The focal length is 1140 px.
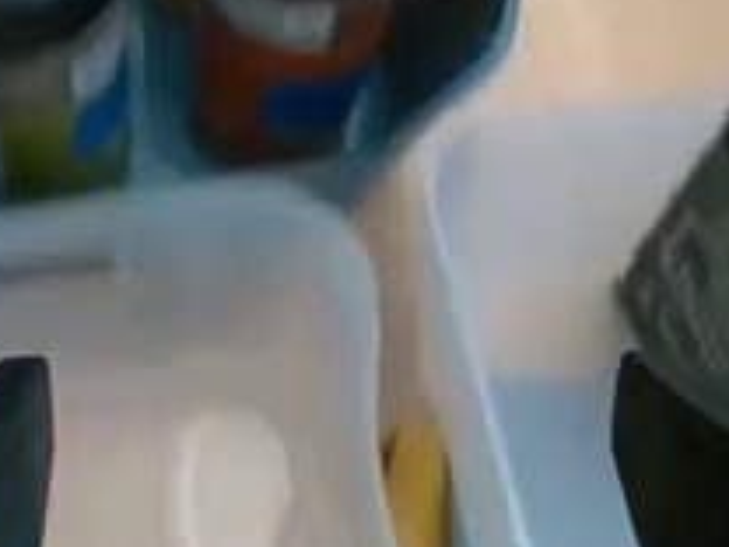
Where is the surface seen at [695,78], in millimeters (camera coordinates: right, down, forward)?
(93, -55, 334)

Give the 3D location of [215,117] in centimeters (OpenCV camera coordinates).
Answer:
(-3.7, -3.8, 27.8)

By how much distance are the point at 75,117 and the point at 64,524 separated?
0.098 metres

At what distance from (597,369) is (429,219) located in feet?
0.184

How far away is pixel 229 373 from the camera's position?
28.4 cm

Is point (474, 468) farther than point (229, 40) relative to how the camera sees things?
Yes

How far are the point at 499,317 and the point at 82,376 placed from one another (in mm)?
106

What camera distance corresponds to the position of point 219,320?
281mm

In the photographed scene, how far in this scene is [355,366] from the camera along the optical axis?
0.744 feet

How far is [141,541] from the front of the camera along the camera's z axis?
26.7 cm

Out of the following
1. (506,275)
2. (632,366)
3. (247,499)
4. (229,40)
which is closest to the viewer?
(632,366)

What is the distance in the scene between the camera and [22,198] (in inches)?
10.39

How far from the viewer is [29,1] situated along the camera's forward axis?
19.4 centimetres

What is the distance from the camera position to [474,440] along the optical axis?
27.9cm

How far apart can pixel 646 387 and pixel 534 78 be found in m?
0.234

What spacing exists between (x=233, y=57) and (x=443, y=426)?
4.01 inches

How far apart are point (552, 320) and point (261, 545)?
0.304 ft

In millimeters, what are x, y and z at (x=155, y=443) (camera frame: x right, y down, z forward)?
(-51, 41, 276)

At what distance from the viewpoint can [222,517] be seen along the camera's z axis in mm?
272

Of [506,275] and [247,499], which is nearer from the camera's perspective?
[247,499]

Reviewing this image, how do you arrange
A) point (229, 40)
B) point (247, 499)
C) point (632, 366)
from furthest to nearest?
point (247, 499), point (229, 40), point (632, 366)

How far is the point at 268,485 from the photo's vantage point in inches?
10.86

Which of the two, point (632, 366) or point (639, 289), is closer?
point (632, 366)
